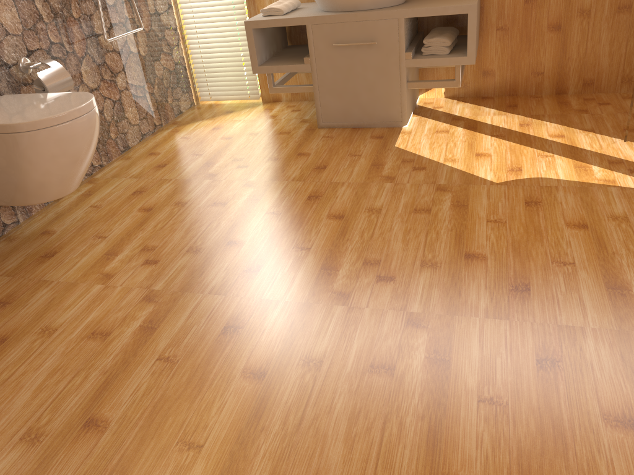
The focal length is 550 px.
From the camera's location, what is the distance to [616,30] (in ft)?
9.12

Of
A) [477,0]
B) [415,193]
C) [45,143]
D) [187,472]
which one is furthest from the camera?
[477,0]

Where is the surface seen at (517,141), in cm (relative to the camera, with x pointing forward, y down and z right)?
(250, -44, 91)

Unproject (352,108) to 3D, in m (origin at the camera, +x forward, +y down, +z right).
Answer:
(2.86, -0.67, 0.19)

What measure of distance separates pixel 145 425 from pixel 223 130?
2.11 meters

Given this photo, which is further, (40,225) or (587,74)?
(587,74)

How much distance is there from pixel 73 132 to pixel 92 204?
602 millimetres

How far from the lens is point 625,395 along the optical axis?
3.96 ft

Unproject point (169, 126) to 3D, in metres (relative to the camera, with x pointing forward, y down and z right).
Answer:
(3.30, -0.67, -0.88)

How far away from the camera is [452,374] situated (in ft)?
4.32

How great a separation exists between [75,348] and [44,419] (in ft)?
0.85

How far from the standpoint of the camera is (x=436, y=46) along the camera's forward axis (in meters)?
2.65

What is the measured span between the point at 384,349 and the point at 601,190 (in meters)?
1.16

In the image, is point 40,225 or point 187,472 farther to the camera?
point 40,225

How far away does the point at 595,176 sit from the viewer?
2.12 meters

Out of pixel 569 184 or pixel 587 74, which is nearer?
pixel 569 184

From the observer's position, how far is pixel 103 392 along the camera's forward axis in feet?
4.58

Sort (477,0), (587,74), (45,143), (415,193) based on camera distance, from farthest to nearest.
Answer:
(587,74)
(477,0)
(415,193)
(45,143)

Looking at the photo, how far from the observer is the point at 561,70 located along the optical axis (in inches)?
116

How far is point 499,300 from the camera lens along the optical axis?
60.5 inches

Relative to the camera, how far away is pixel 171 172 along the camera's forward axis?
2647mm

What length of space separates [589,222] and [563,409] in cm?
86

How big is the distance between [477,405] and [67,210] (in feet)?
6.32
